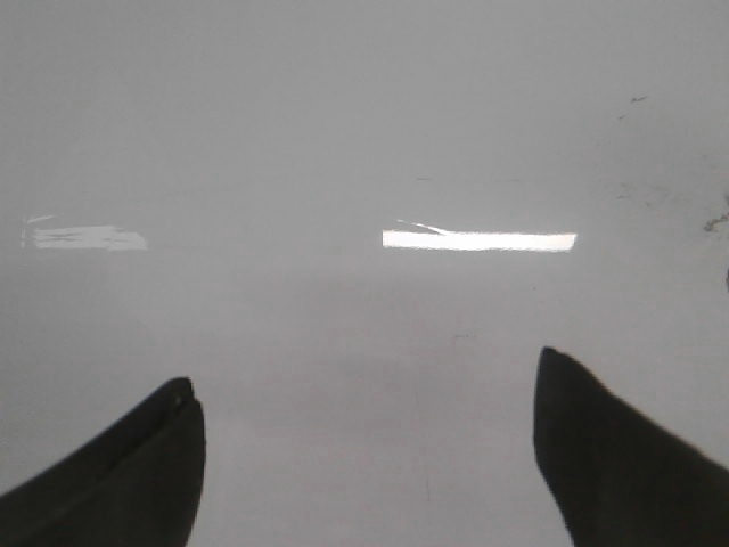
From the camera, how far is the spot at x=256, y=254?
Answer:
370 millimeters
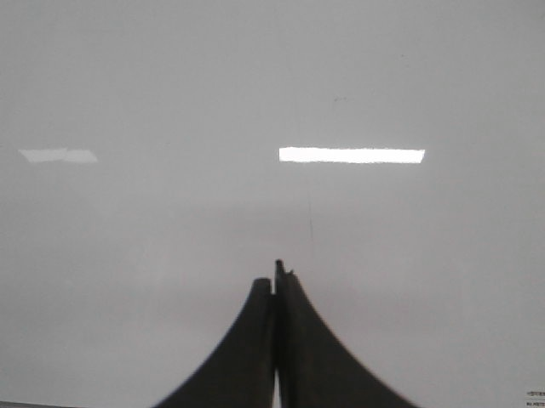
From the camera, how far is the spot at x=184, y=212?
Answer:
324 millimeters
